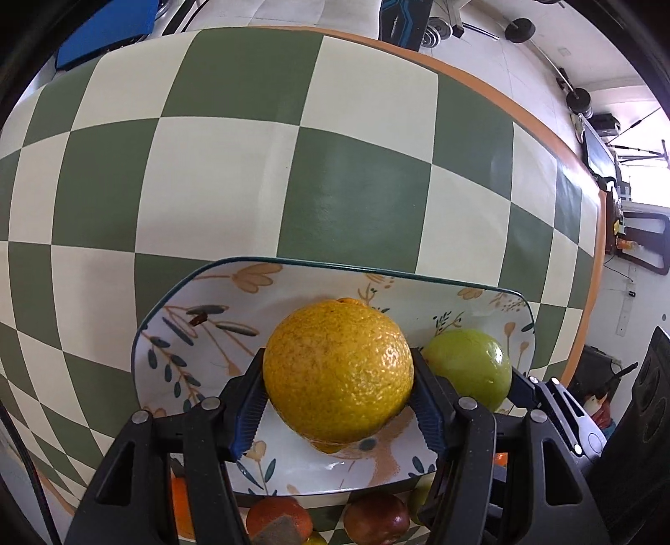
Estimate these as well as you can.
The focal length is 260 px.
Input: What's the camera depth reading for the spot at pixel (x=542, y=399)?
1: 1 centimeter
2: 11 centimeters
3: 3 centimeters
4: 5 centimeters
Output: 2: 11 centimeters
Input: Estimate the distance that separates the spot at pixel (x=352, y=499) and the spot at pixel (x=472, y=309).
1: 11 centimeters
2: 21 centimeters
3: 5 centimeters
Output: 2: 21 centimeters
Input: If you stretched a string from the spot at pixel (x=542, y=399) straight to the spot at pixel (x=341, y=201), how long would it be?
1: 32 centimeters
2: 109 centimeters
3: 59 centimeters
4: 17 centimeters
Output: 4: 17 centimeters
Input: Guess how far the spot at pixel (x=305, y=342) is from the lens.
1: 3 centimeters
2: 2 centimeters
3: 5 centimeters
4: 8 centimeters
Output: 4: 8 centimeters
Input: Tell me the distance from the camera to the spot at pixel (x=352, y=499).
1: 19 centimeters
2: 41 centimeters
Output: 1: 19 centimeters
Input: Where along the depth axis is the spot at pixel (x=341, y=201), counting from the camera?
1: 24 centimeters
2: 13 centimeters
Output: 2: 13 centimeters
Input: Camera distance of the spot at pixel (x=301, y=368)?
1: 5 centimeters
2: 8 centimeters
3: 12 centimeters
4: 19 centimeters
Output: 2: 8 centimeters
